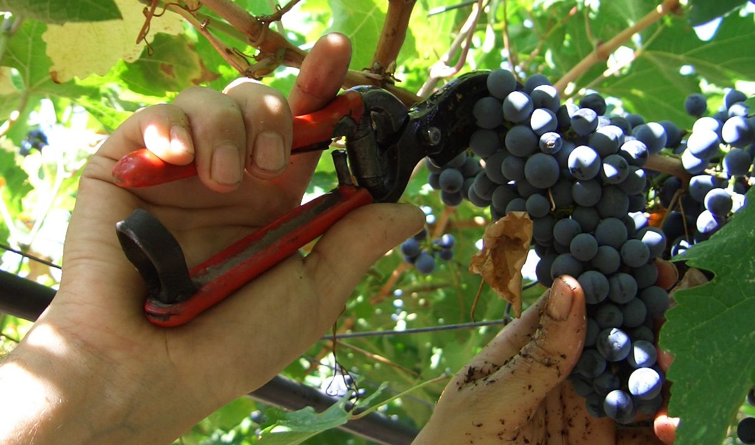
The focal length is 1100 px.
The estimated depth of the red handle at pixel 303,142 from the camera is 44 centimetres.
distance from the pruning shears at pixel 270,244 to the grape cluster at pixel 581,224 is roughly 14 centimetres
The straight-line distance between the spot at pixel 744,254 and the red handle at pixel 303,142 is 18 centimetres.
The distance from the camera to the grape cluster at pixel 581,224 is 48 centimetres.
The depth of the pruning shears at pixel 270,244 is 44 centimetres.
Relative to the camera, the spot at pixel 572,288 sits at a depth of 46 centimetres.
Measured in 3D, the distance from the spot at pixel 315,224 to the spot at pixel 572,288 is 11 centimetres.
